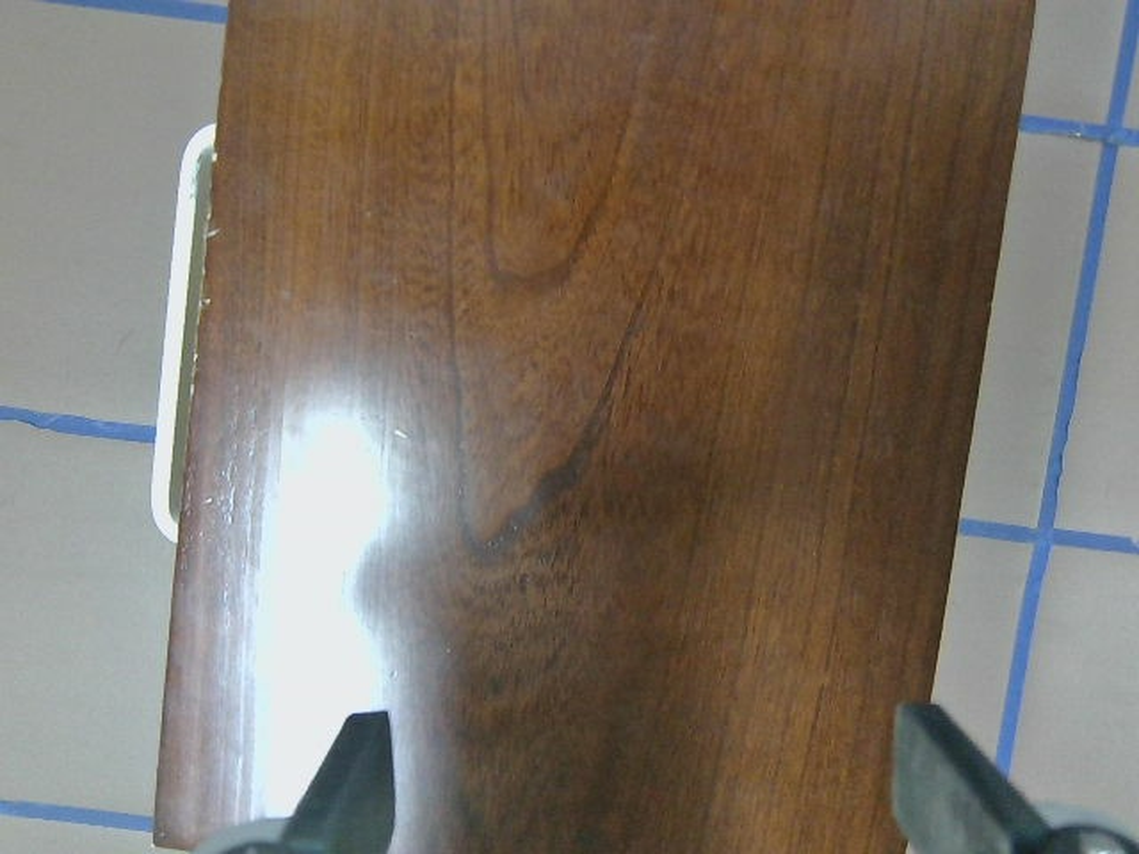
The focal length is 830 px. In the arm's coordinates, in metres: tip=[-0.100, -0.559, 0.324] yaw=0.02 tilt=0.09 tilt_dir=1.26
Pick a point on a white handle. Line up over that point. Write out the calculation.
White handle: pixel (161, 472)
Where the gripper would land: (604, 591)
Gap right in the image ≈ -0.183 m
Gap up in the image ≈ 0.039 m
Image right, in the arm's axes = (cos(yaw), sin(yaw)) = (cos(0.02), sin(0.02)) = (1.000, 0.020)
Image up, in the arm's axes = (-sin(yaw), cos(yaw)) = (-0.020, 1.000)
Move = gap right × image right + gap up × image up = -0.183 × (1.000, 0.020) + 0.039 × (-0.020, 1.000) = (-0.184, 0.035) m
Target = tip + move = (-0.100, -0.559) + (-0.184, 0.035) = (-0.284, -0.524) m
Distance to move = √((-0.184)² + 0.035²) = 0.187 m
Already lined up (within 0.02 m)? 0.187 ≥ 0.02, so no
